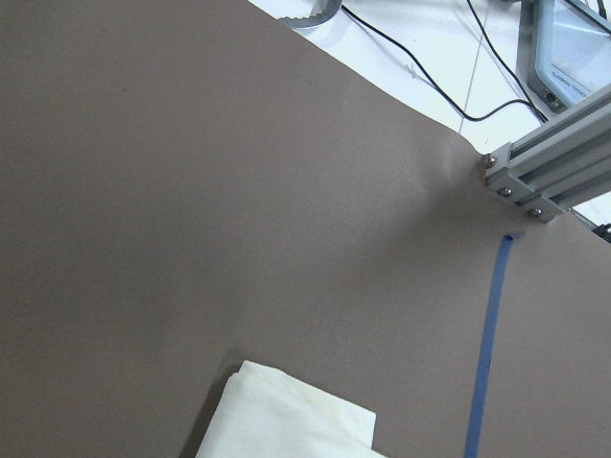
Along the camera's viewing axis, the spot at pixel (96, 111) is 26.3 centimeters out.
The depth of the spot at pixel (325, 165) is 31.8 centimeters.
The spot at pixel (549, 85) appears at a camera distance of 62.5 centimeters.
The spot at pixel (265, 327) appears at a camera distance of 26.2 centimeters.
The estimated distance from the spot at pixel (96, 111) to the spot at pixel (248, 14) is 13.2 centimeters.
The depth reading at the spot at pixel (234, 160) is 29.0 centimeters.
